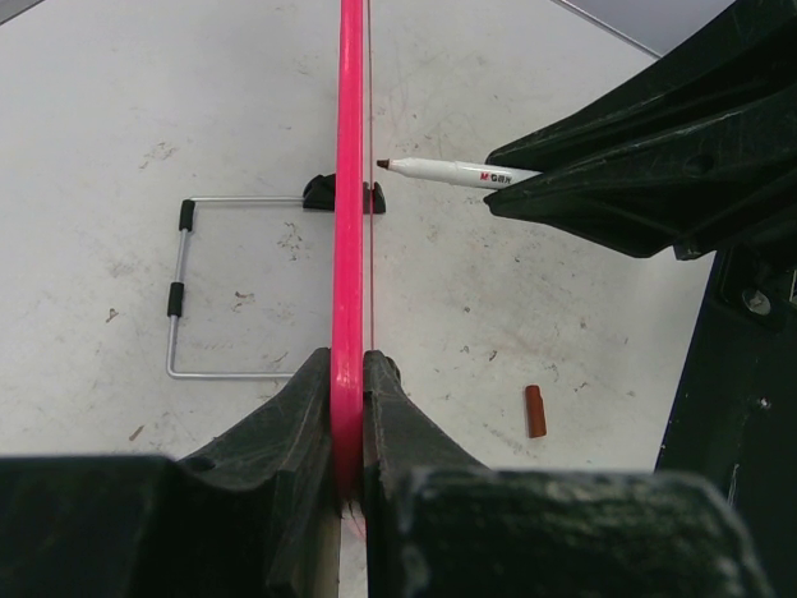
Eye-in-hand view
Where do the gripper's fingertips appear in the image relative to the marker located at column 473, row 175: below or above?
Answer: The gripper's fingertips appear below the marker located at column 473, row 175 in the image.
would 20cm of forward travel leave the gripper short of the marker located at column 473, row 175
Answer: no
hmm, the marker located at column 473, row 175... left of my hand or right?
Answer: For the marker located at column 473, row 175, it's right.
